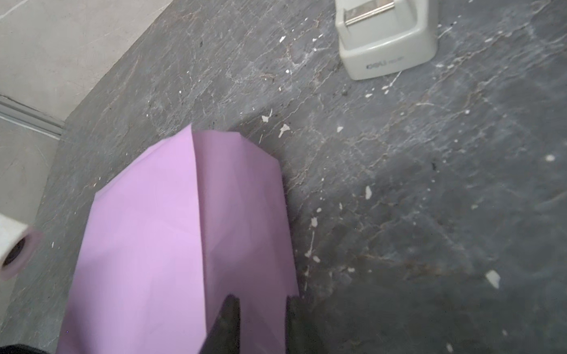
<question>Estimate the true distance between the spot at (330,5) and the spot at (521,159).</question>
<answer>17.0 cm</answer>
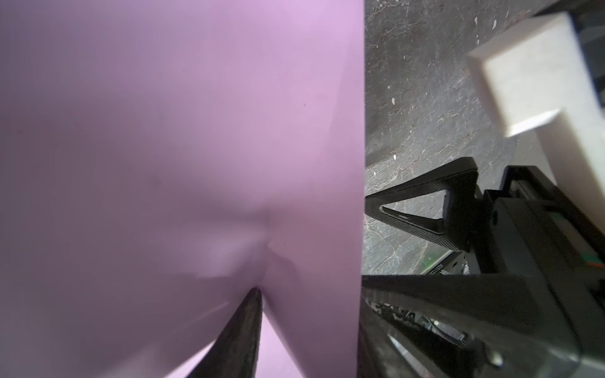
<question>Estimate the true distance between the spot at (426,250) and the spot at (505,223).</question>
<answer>26.6 cm</answer>
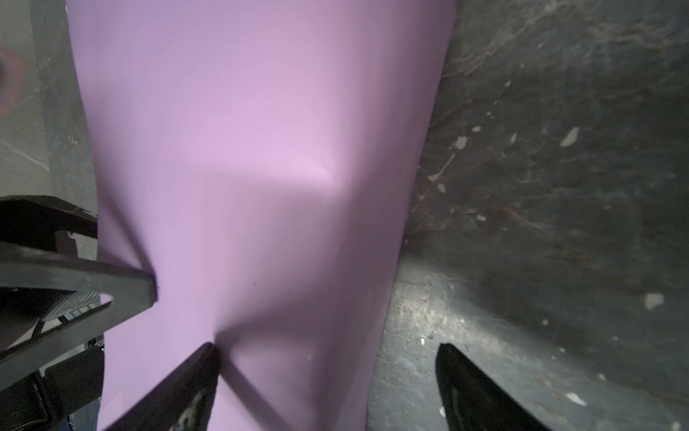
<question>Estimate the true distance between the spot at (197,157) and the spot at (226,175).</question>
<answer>1.4 cm</answer>
